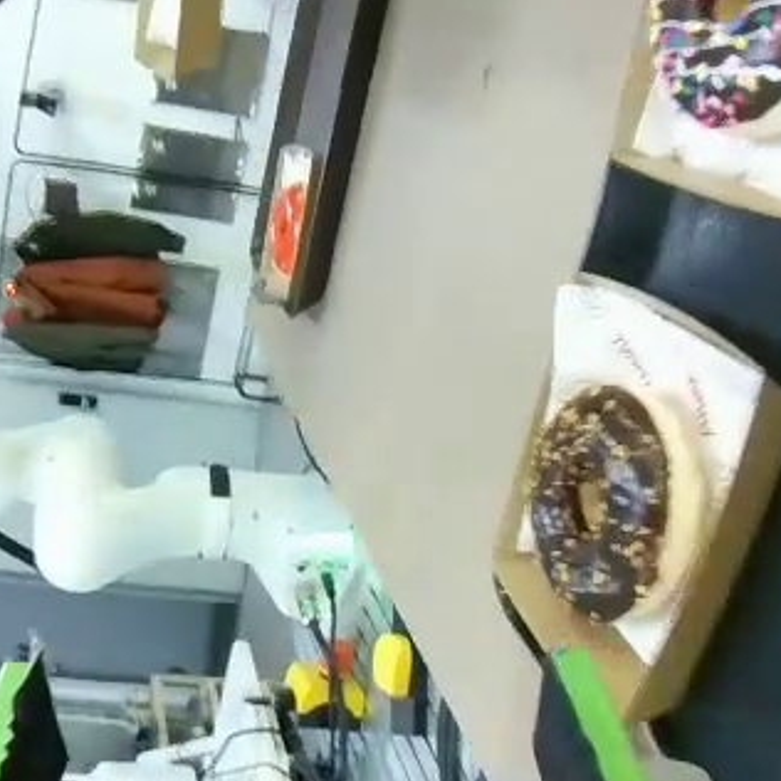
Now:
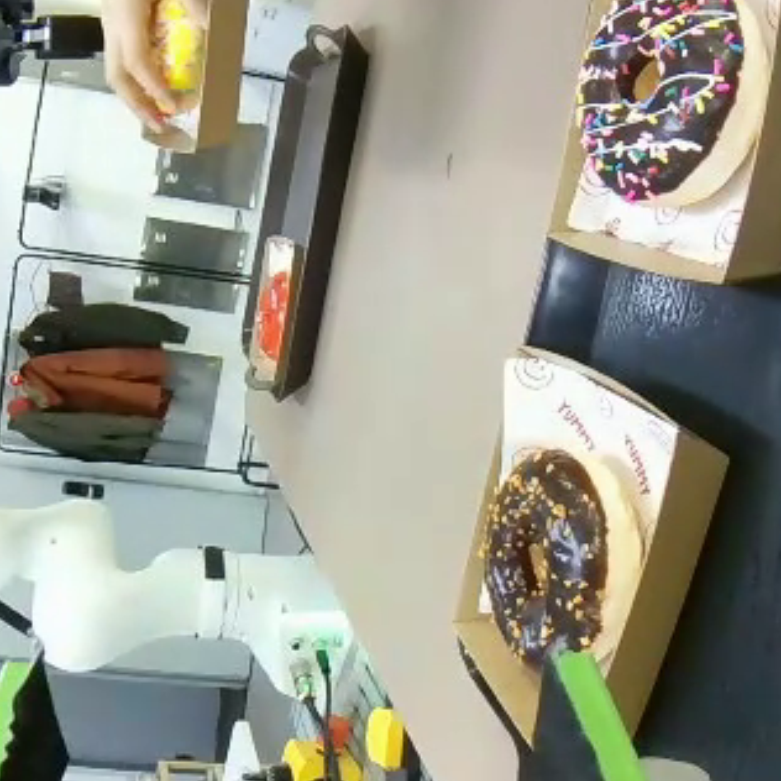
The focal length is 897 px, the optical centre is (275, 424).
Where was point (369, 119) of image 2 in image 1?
[394, 30]
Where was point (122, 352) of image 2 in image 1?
[118, 261]
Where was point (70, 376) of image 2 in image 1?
[65, 286]
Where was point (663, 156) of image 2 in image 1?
[751, 84]
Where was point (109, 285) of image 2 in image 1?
[106, 193]
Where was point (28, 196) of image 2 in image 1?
[24, 101]
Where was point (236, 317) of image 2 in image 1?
[238, 228]
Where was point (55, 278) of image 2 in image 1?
[51, 185]
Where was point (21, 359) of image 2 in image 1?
[15, 267]
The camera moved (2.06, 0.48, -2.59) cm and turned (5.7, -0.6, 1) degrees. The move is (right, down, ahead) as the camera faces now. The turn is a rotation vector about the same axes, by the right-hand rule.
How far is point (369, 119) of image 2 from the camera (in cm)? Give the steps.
Match in image 1: (394, 30)
Lens distortion: too large to triangulate
Depth: about 79.9 cm
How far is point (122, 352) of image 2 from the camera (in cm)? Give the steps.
Match in image 1: (118, 261)
Lens distortion: small
Without the rotation = (118, 261) rotated by (-5.7, 0.6, -1) degrees = (128, 355)
Shift in x = 128 - 122 = 6 px, too small to triangulate
Depth: about 401.5 cm
